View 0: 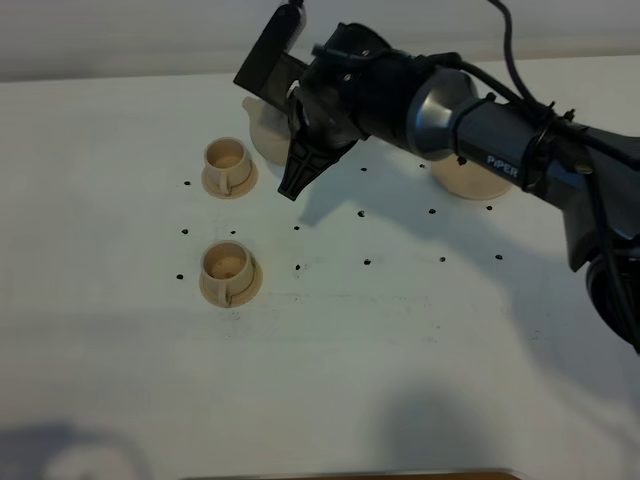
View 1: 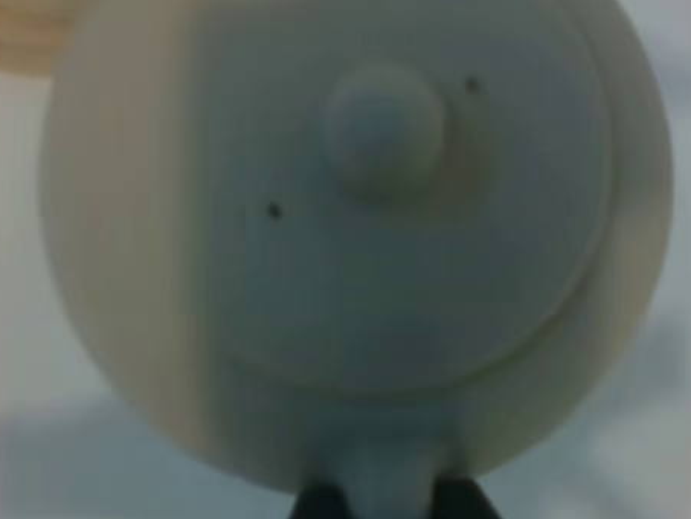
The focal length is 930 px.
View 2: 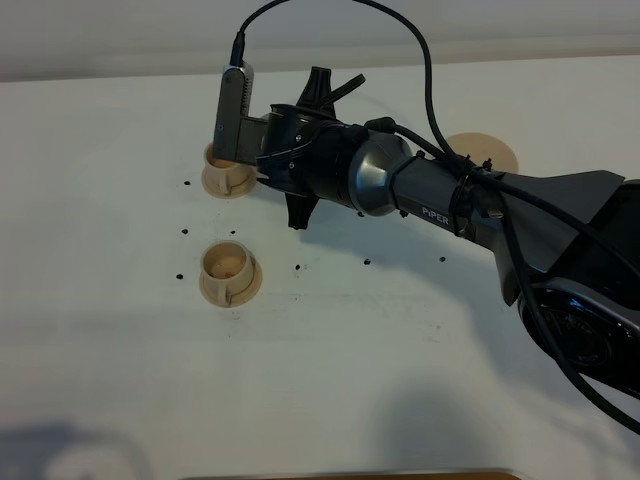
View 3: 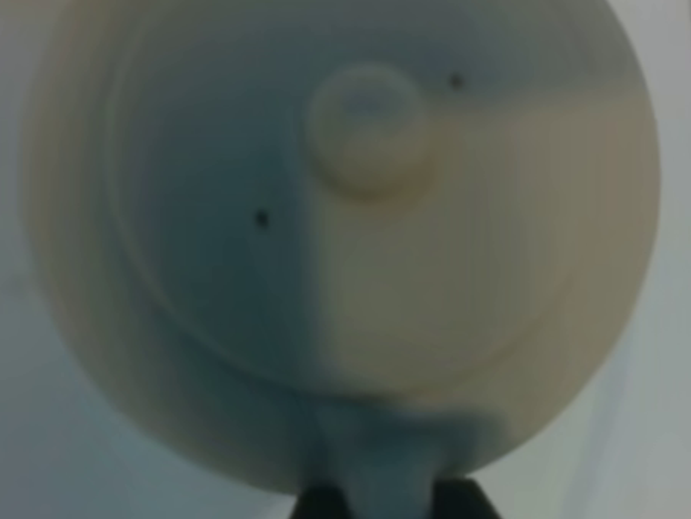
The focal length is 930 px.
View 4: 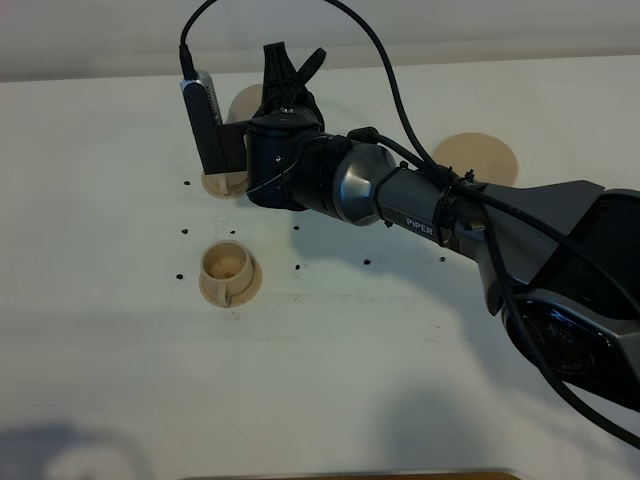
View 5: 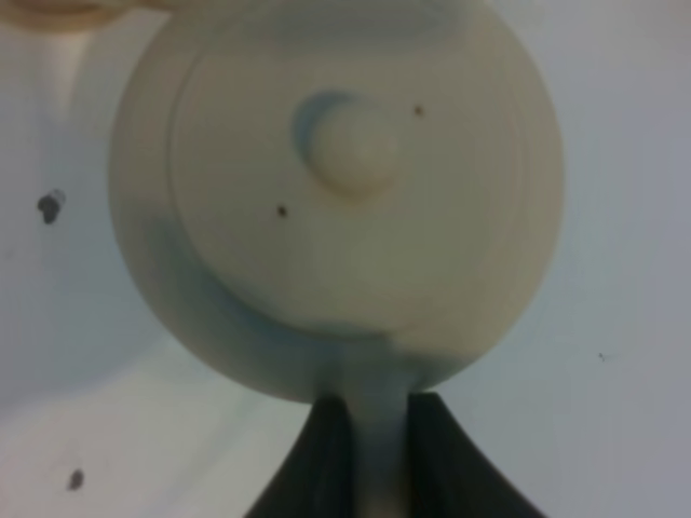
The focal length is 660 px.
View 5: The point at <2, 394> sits 198 mm from the camera.
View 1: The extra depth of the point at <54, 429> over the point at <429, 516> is 114 mm.
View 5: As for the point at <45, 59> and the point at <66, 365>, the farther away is the point at <66, 365>.
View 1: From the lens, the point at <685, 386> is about 272 mm away.
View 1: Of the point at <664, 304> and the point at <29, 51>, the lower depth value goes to the point at <29, 51>.
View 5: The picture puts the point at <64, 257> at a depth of 196 mm.
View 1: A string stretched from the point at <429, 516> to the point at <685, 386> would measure 189 mm.
